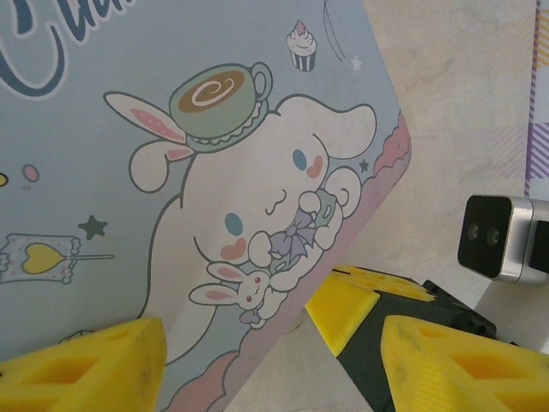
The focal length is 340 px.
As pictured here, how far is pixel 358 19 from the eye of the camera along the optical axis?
12.6 cm

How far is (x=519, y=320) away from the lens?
5.88 inches

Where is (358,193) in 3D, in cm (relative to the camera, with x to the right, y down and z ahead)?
(3.6, -0.5, 13.7)

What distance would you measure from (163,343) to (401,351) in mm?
63

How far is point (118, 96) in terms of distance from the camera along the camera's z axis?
0.08m

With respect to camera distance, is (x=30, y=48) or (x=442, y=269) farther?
(x=442, y=269)

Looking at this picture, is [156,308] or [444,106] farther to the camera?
[444,106]

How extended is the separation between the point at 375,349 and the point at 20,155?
0.15 meters

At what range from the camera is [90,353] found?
0.07m

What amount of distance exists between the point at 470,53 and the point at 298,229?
36.2 cm

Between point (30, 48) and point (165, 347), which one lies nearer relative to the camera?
point (30, 48)

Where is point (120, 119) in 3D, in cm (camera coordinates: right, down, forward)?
(-3.7, -2.2, 8.3)

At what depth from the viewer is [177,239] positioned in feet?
0.31

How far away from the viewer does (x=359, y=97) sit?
13.2 centimetres

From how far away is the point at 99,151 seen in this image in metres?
0.08

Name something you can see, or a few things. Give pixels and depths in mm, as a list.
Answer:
- tin (77, 172): 79 mm

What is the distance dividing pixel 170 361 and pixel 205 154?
6.1 centimetres

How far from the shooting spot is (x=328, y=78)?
0.397 feet
